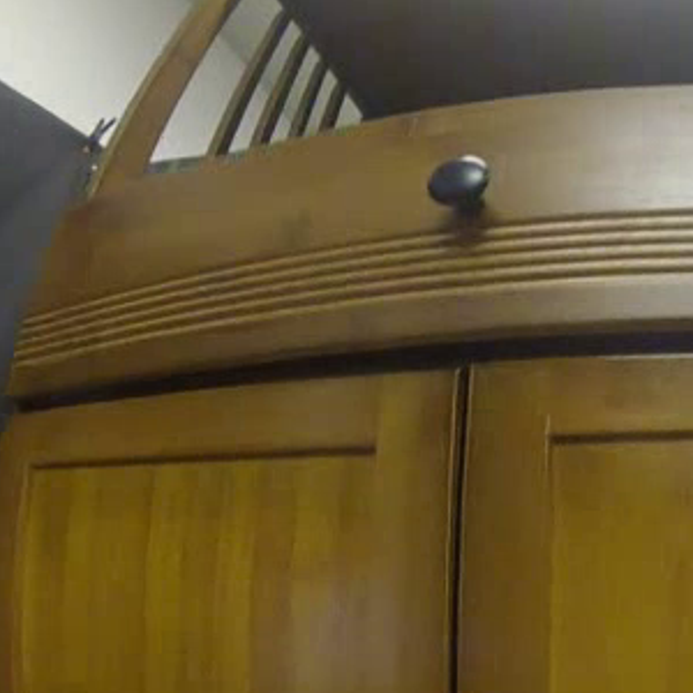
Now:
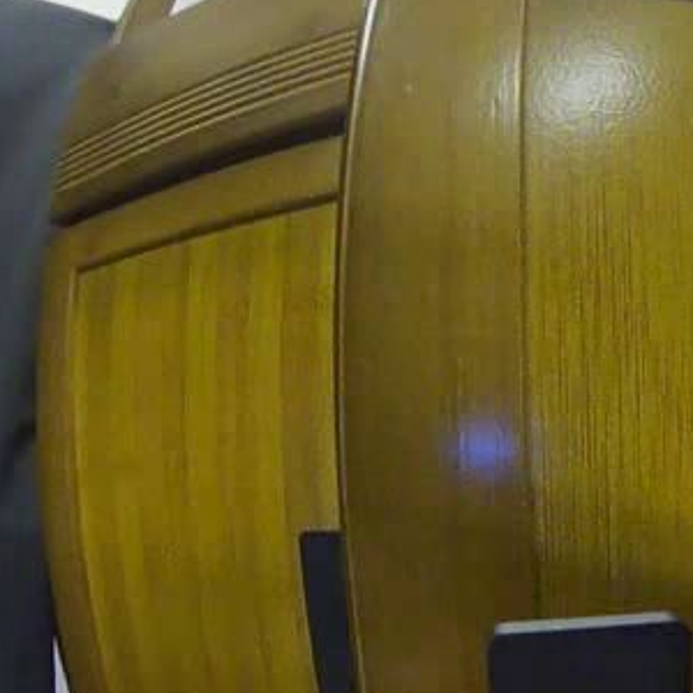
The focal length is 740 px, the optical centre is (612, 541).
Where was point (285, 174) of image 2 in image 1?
[258, 414]
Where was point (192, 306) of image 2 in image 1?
[156, 537]
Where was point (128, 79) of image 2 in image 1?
[103, 244]
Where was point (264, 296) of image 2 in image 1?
[231, 546]
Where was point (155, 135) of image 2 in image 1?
[125, 331]
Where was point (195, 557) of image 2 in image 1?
out of view
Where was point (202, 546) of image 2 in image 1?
out of view
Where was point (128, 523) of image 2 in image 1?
out of view
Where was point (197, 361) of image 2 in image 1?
[159, 598]
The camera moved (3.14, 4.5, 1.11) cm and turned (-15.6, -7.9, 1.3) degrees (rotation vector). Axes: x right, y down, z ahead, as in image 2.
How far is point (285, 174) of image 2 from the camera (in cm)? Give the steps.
In image 1: (258, 414)
Lens distortion: too large to triangulate
Depth ~ 26.3 cm
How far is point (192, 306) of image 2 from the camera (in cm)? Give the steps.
In image 1: (156, 537)
Lens distortion: too large to triangulate
Depth ~ 28.5 cm
